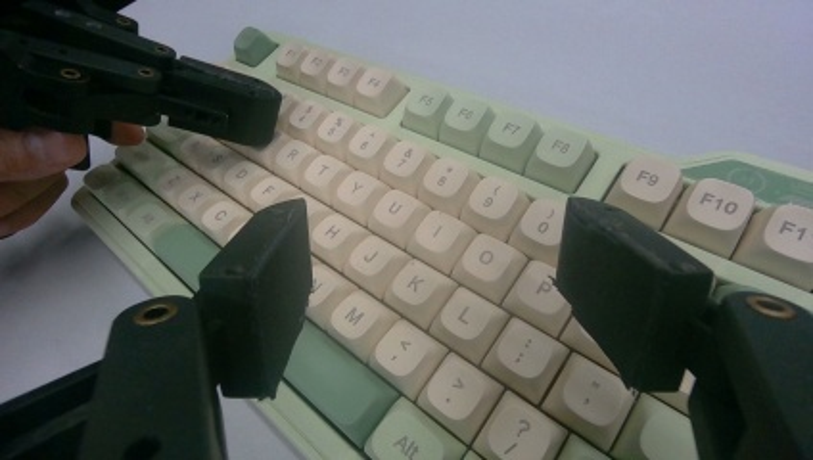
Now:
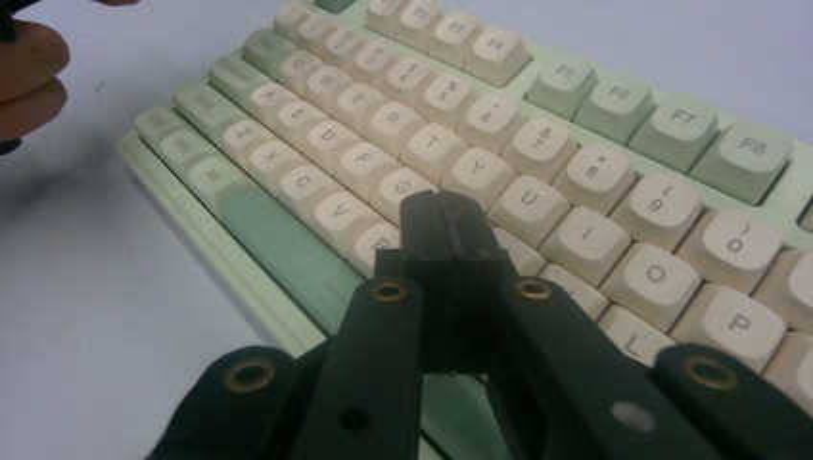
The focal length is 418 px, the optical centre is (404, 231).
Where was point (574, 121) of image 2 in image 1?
[439, 140]
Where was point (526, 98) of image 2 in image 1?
[402, 125]
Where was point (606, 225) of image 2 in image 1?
[453, 223]
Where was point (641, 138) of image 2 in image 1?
[486, 149]
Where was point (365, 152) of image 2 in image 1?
[270, 185]
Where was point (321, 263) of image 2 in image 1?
hidden
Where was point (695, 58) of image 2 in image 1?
[562, 70]
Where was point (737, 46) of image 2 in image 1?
[596, 57]
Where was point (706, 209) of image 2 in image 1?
[532, 200]
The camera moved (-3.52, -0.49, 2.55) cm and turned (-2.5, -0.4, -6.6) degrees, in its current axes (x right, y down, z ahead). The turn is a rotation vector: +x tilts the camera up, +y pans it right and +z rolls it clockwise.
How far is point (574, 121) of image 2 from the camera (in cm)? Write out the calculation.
In image 1: (439, 140)
Lens distortion: small
Corrected for the turn = (439, 140) rotated by (2.5, 0.4, 6.6) degrees = (454, 126)
Disparity in x = 454 - 574 = -120 px
Pixels from centre = 454 - 404 = 50 px
Depth = (focal length * move right - pixels from centre * move ahead) / disparity = (418 * (-3.52) - 50 * 2.55) / (-120) = (-1471.36 - 127.5) / (-120) = -1598.86 / (-120) = 13.3 cm
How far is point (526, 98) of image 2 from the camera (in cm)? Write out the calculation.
In image 1: (402, 125)
Lens distortion: small
Corrected for the turn = (402, 125) rotated by (2.5, 0.4, 6.6) degrees = (418, 106)
Disparity in x = 418 - 526 = -108 px
Pixels from centre = 418 - 404 = 14 px
Depth = (focal length * move right - pixels from centre * move ahead) / disparity = (418 * (-3.52) - 14 * 2.55) / (-108) = (-1471.36 - 35.7) / (-108) = -1507.06 / (-108) = 14.0 cm
